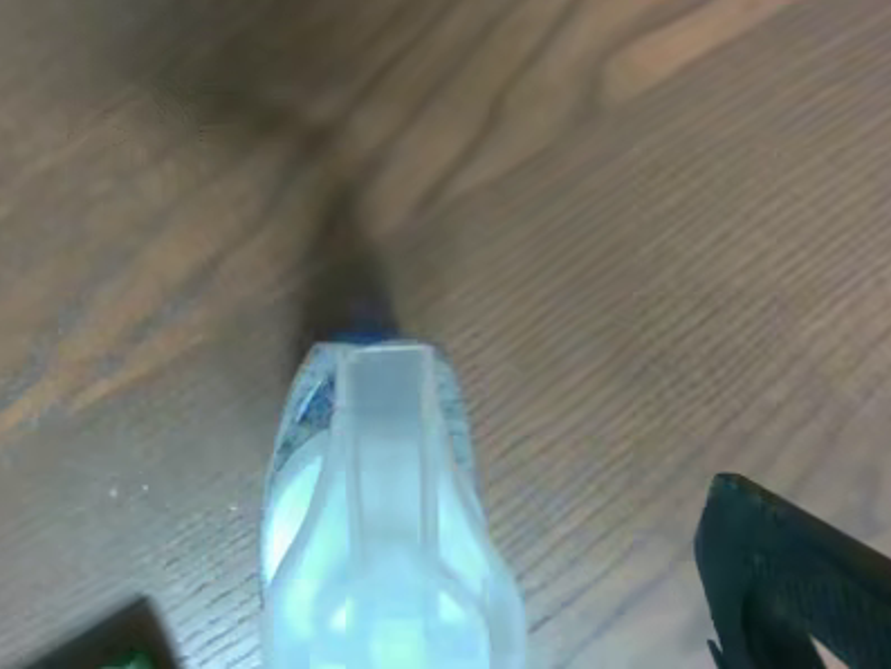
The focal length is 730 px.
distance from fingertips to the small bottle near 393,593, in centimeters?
1.1
